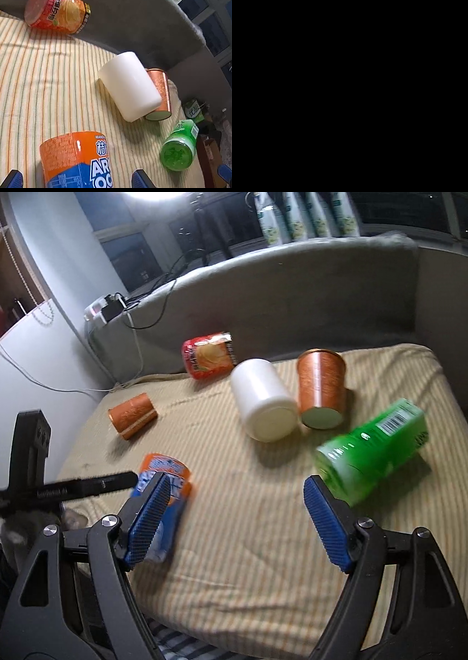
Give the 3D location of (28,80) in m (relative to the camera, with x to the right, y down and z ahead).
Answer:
(-0.111, -0.021, 0.198)

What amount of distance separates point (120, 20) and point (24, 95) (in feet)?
0.994

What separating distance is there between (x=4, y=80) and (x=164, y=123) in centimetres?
32.8

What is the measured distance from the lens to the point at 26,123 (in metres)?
0.164

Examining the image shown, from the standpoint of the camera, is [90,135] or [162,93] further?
[162,93]

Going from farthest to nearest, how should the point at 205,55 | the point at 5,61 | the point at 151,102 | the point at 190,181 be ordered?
the point at 205,55, the point at 190,181, the point at 151,102, the point at 5,61

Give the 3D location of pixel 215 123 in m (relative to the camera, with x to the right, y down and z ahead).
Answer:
(0.732, 0.166, 1.063)

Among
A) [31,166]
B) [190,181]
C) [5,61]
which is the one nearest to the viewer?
[31,166]

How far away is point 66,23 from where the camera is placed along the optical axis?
0.894ft

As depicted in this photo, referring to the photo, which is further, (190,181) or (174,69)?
(174,69)

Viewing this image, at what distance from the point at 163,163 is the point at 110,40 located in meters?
0.318

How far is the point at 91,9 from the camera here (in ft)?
1.140

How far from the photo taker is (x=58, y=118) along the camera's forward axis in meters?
0.197

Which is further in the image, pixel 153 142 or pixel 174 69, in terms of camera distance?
pixel 174 69

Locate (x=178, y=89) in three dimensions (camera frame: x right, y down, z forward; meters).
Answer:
(0.270, -0.026, 0.700)

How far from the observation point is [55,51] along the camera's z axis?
0.263 meters

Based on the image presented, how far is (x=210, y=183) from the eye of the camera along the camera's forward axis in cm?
62.1

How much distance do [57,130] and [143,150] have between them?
15.4 cm

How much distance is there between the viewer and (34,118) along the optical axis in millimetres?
175

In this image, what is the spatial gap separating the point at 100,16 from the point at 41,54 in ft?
0.630

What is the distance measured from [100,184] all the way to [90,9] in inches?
13.84

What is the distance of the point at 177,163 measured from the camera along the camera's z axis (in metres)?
0.275

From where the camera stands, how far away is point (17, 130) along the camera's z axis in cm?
15.3
